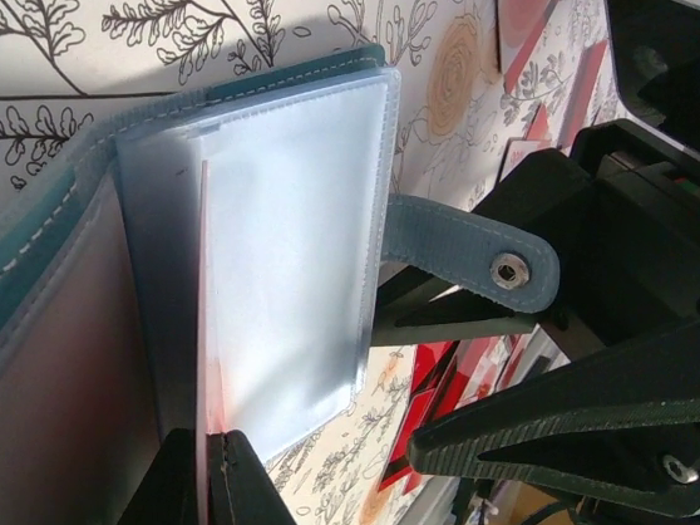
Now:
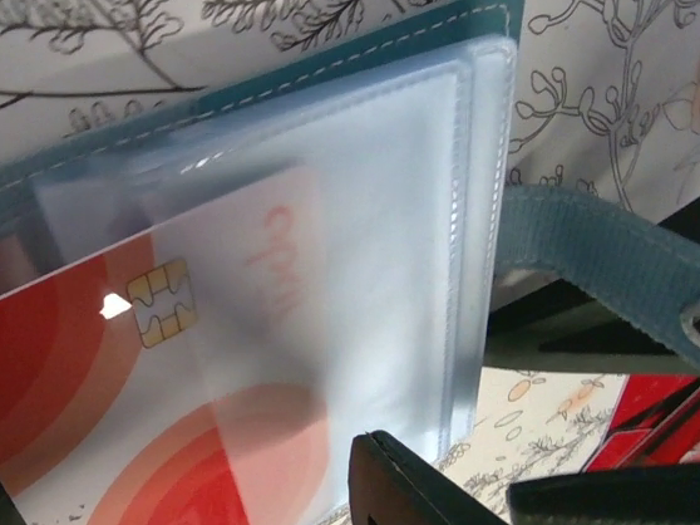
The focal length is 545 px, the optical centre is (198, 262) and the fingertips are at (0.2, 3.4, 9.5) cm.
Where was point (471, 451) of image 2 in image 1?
[327, 432]
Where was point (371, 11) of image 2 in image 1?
[229, 36]
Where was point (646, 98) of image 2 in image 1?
[403, 117]
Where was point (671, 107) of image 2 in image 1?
[416, 124]
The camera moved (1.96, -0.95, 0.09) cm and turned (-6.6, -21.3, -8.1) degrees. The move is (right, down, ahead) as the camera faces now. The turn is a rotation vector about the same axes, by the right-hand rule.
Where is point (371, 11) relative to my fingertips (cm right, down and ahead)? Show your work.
In image 1: (229, 36)
Lens distortion: small
Corrected for the turn = (229, 36) rotated by (6.6, 21.3, 8.1) degrees = (500, -50)
Parallax in x = 500 - 371 = 129 px
Pixels from centre = 500 - 198 = 302 px
Depth = (focal length * move right - pixels from centre * move ahead) / parallax = (545 * 1.96 - 302 * 0.09) / 129 = (1068.2 - 27.18) / 129 = 1041.02 / 129 = 8.1 cm
Right of the camera = (x - centre x) * depth / focal length = (371 - 198) * 8.1 / 545 = 2.6 cm
Down from the camera = (y - centre y) * depth / focal length = (11 - 262) * 8.1 / 545 = -3.7 cm
Offset = (right, down, depth) - fingertips = (2.6, -3.7, 8.1) - (0.2, 3.4, 9.5) = (2.4, -7.1, -1.4) cm
Would closing now pinch that exact spot? no
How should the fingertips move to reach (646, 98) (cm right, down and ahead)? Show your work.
In image 1: (403, 117)
Lens distortion: small
Corrected for the turn = (403, 117) rotated by (6.6, 21.3, 8.1) degrees = (737, 54)
Parallax in x = 737 - 646 = 91 px
Pixels from centre = 737 - 198 = 539 px
Depth = (focal length * move right - pixels from centre * move ahead) / parallax = (545 * 1.96 - 539 * 0.09) / 91 = (1068.2 - 48.51) / 91 = 1019.69 / 91 = 11.2 cm
Right of the camera ≈ 9.4 cm
Down from the camera ≈ -3.4 cm
Offset = (right, down, depth) - fingertips = (9.4, -3.4, 11.2) - (0.2, 3.4, 9.5) = (9.2, -6.8, 1.7) cm
Would closing now pinch that exact spot? no
